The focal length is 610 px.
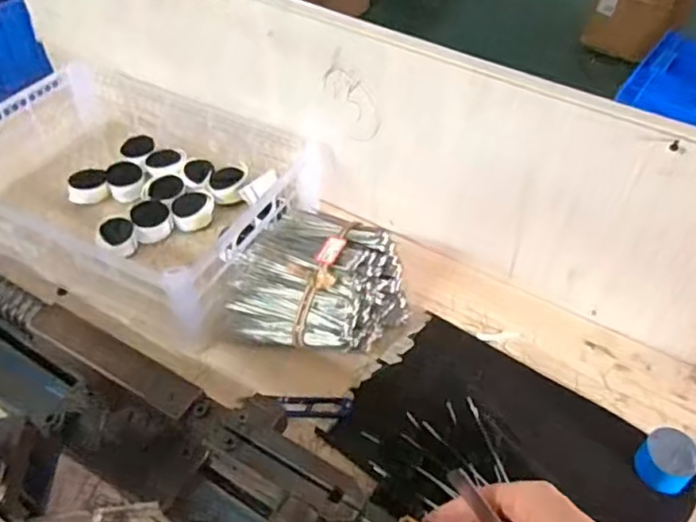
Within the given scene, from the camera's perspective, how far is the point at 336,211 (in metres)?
0.832

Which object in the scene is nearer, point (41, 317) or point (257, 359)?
point (41, 317)

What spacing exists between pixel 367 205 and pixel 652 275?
0.352 m

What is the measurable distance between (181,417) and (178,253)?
14.94 inches

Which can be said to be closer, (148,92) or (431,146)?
(431,146)

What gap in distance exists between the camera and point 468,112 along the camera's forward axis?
24.03 inches

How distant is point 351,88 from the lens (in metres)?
0.672

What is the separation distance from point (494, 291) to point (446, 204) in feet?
0.408

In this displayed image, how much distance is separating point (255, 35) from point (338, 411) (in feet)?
1.399

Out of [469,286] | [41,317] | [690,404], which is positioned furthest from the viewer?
[469,286]

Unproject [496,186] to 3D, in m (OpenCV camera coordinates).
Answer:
(0.164, -0.083, 0.662)

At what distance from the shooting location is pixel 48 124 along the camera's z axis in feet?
2.783

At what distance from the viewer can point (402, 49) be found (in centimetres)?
59.6

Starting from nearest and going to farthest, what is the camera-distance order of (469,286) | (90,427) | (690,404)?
(90,427) → (690,404) → (469,286)

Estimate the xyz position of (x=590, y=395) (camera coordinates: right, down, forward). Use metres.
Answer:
(0.259, 0.143, 0.634)

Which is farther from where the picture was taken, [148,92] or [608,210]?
[148,92]

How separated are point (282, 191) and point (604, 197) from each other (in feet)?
1.185

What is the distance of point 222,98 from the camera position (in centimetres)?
81.3

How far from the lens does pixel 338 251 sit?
655 mm

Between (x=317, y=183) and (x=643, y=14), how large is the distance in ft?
6.817

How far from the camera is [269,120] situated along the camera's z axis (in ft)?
2.541

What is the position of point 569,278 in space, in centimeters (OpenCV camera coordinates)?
(25.2, 1.9, 67.6)

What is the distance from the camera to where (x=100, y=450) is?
547 millimetres
